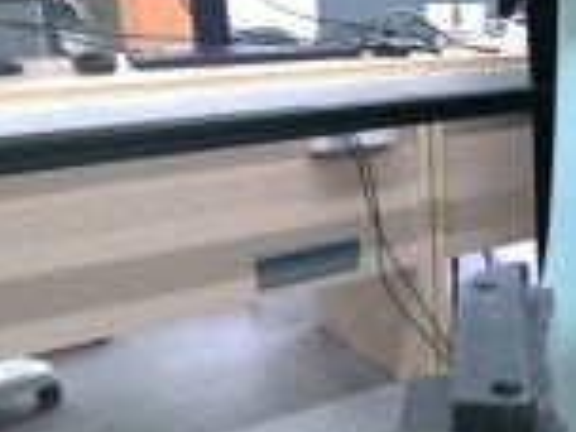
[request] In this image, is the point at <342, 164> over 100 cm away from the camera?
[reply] yes
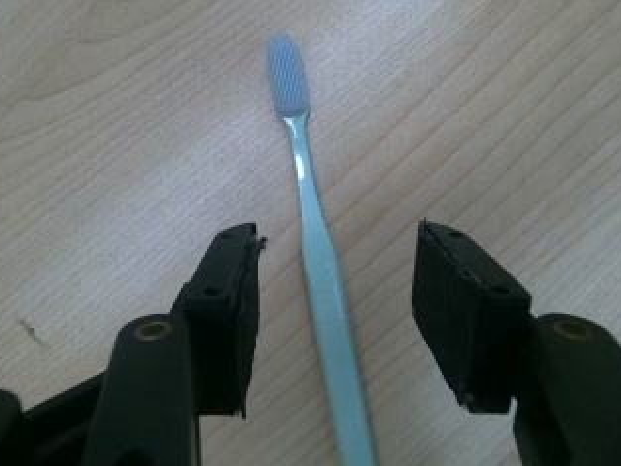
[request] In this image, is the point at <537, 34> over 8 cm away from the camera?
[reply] yes
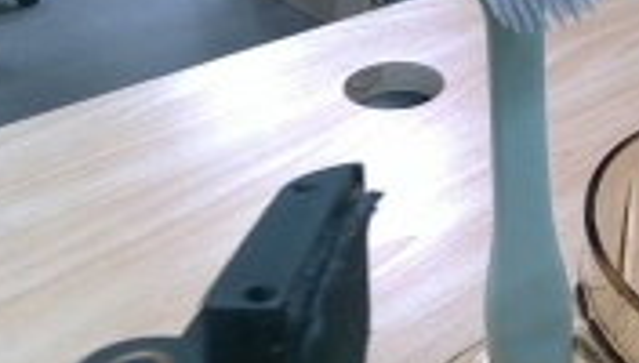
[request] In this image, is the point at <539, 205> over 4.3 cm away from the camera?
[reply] yes
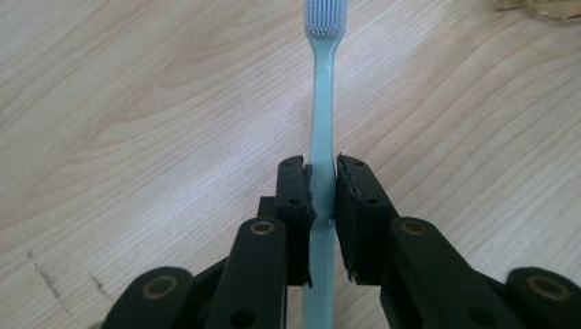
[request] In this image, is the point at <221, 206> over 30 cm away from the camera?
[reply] no
